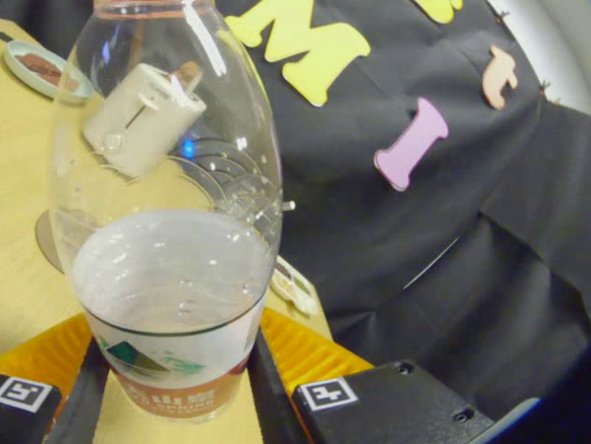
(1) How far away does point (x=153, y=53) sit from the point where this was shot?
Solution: 0.058 meters
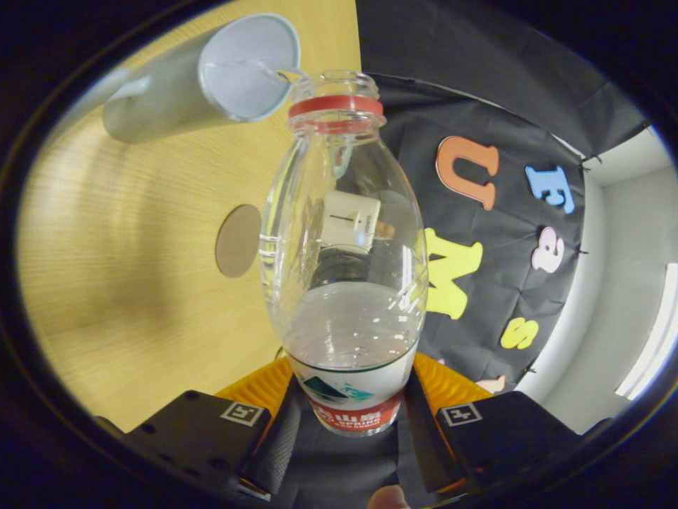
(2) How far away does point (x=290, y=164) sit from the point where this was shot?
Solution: 0.074 meters
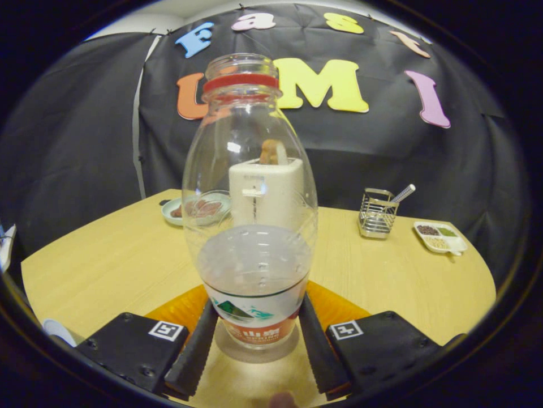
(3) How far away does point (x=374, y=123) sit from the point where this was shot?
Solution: 0.500 meters
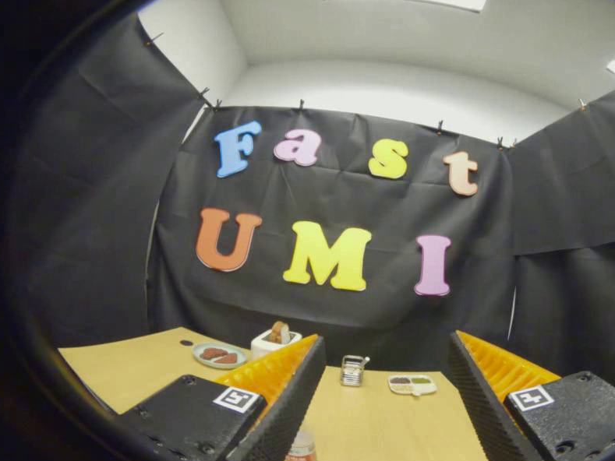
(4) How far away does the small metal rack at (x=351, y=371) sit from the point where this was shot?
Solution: 0.715 meters
